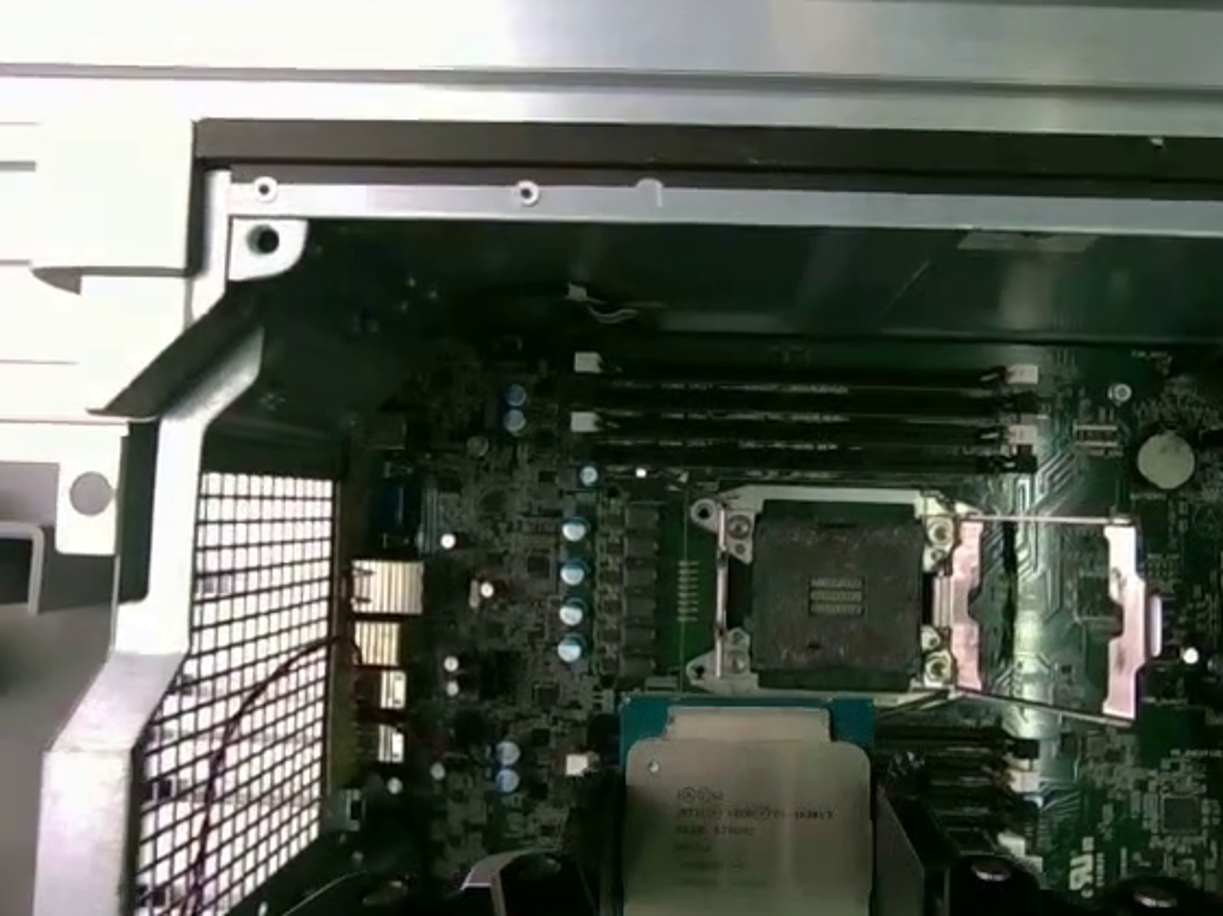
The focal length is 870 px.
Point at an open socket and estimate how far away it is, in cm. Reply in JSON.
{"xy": [829, 596], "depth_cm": 30.2}
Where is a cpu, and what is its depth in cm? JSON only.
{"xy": [742, 849], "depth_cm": 14.9}
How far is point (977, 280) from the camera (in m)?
0.235
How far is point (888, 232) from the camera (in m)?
0.162
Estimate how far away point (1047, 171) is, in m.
0.157
